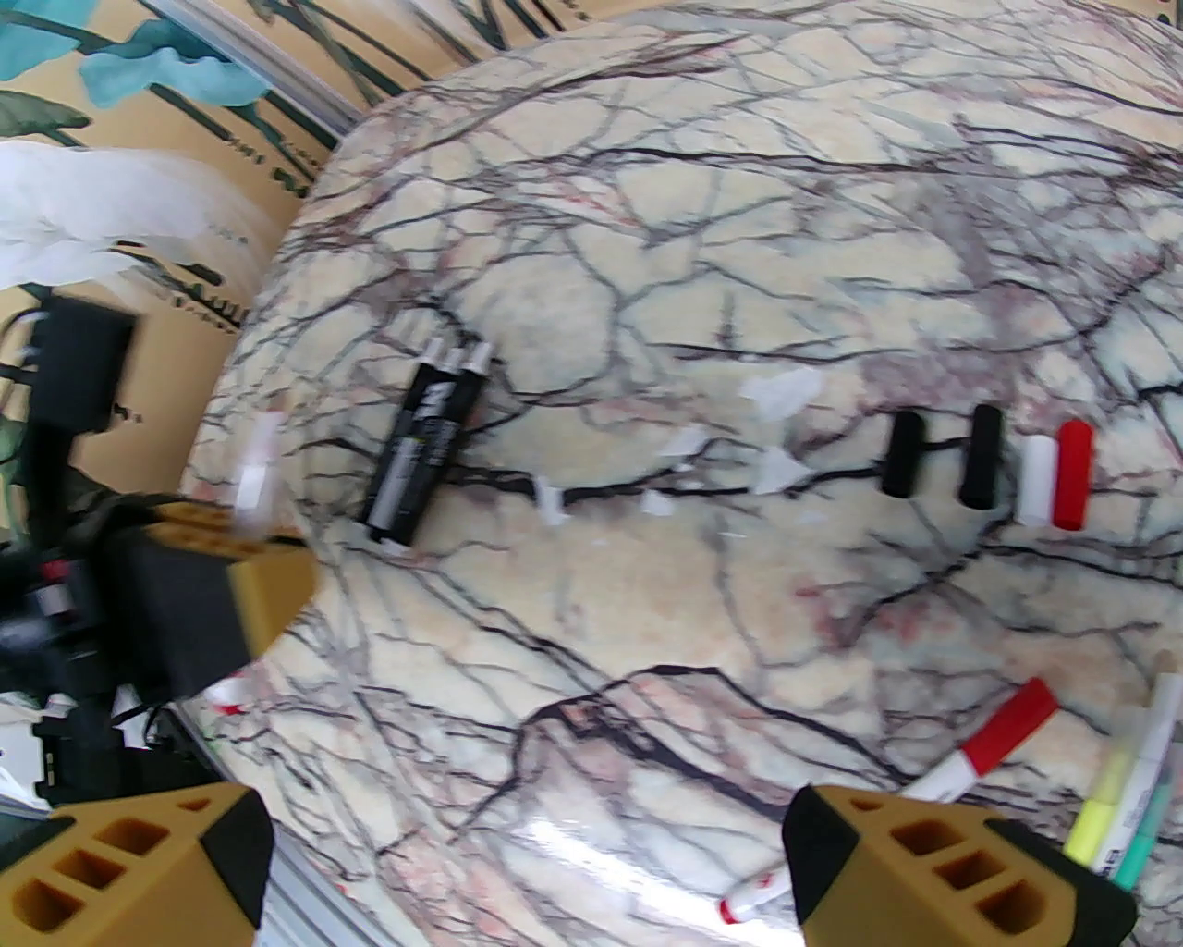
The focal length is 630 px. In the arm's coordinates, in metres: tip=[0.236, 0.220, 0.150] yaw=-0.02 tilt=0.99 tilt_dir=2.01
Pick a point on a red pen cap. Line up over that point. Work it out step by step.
Red pen cap: at (1032, 702)
Where the gripper would land: (769, 730)
Offset right in the picture ≈ 0.102 m
Offset up in the picture ≈ -0.006 m, ignoring height (the point only appears above the landing spot because of the viewpoint)
Picture right, in the arm's axes = (cos(yaw), sin(yaw)) = (cos(-0.02), sin(-0.02)) = (1.000, -0.020)
Picture up, in the arm's axes = (-sin(yaw), cos(yaw)) = (0.020, 1.000)
Move = offset right × picture right + offset up × picture up = 0.102 × (1.000, -0.020) + (-0.006) × (0.020, 1.000) = (0.102, -0.008) m
Goal = tip + move = (0.236, 0.220) + (0.102, -0.008) = (0.338, 0.212) m
Distance to move = √(0.102² + (-0.008)²) = 0.102 m
Lined up before moving (within 0.02 m)? 0.102 ≥ 0.02, so no
